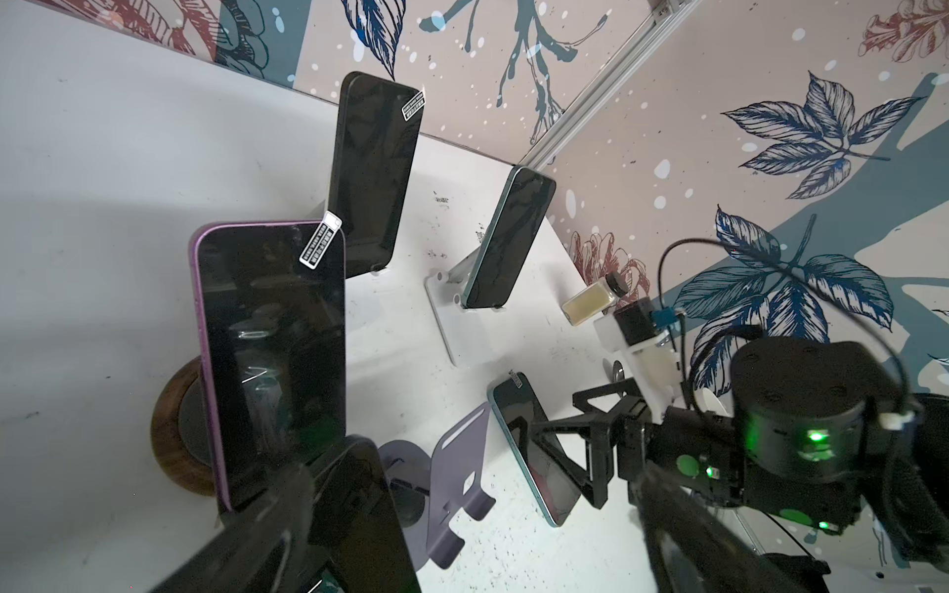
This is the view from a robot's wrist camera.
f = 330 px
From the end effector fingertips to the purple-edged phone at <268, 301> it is thirteen centimetres.
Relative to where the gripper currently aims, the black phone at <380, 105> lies six centimetres left and nine centimetres up.
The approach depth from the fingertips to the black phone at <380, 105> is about twenty centimetres.
